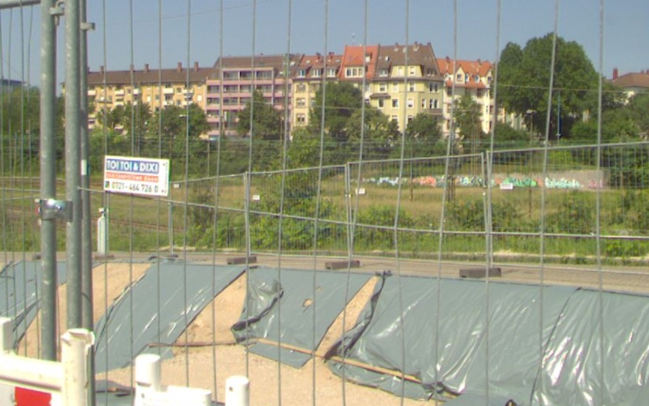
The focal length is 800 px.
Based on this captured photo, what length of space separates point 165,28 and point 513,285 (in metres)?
10.6

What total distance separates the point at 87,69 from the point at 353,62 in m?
0.94

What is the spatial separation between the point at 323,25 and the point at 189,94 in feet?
1.41

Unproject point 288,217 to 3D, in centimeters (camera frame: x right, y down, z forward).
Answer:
(-110, 41, 2443)

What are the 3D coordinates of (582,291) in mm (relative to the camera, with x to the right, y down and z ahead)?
(3517, 1140, 11143)

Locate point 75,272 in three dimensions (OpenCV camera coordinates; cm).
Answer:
(-669, 177, 2155)

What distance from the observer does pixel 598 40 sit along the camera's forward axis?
1.37 m

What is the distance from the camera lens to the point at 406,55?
1.61 meters

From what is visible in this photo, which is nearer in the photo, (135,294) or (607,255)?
(607,255)

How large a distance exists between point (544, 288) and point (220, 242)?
16.9m

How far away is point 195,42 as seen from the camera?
199 centimetres

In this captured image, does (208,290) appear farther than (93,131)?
Yes

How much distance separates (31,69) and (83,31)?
1.74 ft

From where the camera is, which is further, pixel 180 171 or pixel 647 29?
pixel 180 171

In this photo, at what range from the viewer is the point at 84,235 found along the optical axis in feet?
109

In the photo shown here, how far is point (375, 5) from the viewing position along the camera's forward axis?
1.72 m

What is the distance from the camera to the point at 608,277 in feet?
43.3

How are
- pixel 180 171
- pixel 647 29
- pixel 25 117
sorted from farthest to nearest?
pixel 25 117 > pixel 180 171 > pixel 647 29

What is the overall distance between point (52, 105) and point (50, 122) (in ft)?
0.23

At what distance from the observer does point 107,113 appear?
6.90 feet

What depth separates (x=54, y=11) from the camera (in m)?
2.19

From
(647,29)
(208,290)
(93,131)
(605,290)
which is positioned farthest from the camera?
(208,290)

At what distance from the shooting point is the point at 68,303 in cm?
1974
